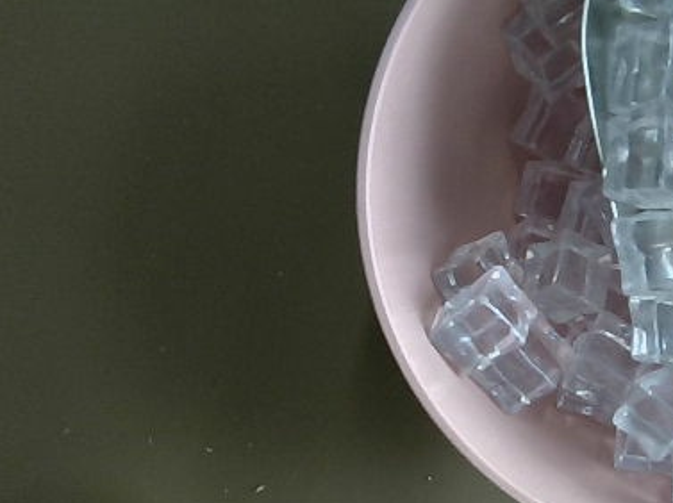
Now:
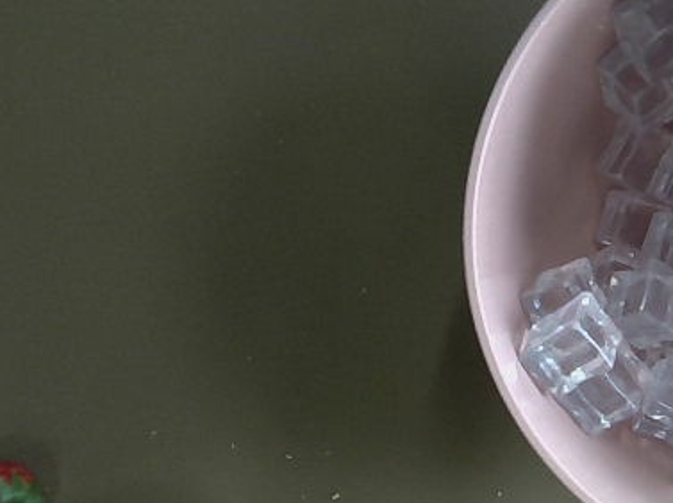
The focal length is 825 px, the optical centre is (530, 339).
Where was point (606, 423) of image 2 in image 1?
[526, 401]
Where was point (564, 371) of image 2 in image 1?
[479, 350]
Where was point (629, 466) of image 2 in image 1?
[551, 444]
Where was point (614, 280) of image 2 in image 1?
[530, 253]
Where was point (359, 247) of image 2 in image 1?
[272, 229]
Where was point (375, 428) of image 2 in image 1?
[298, 417]
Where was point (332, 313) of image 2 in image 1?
[247, 299]
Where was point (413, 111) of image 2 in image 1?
[322, 85]
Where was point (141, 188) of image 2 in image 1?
[40, 175]
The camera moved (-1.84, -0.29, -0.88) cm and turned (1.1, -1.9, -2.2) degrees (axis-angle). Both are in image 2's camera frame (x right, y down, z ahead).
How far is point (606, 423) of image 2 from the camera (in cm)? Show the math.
In image 1: (526, 401)
Lens distortion: small
With the camera's turn undone = (526, 401) rotated by (-1.1, 1.9, 2.2) degrees = (551, 417)
Parallax in x = 551 − 606 = -55 px
Pixels from centre = 551 − 530 = 21 px
Depth = (focal length × move right − pixels from centre × move ahead) ÷ parallax = (825 × (-1.84) − 21 × (-0.88)) ÷ (-55) = (-1518 − (-18.48)) ÷ (-55) = -1499.52 ÷ (-55) = 27.3 cm
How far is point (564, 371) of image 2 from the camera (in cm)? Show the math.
In image 1: (479, 350)
Lens distortion: small
With the camera's turn undone = (479, 350) rotated by (-1.1, 1.9, 2.2) degrees = (506, 364)
Parallax in x = 506 − 564 = -58 px
Pixels from centre = 506 − 530 = -24 px
Depth = (focal length × move right − pixels from centre × move ahead) ÷ parallax = (825 × (-1.84) − (-24) × (-0.88)) ÷ (-58) = (-1518 − 21.12) ÷ (-58) = -1539.12 ÷ (-58) = 26.5 cm
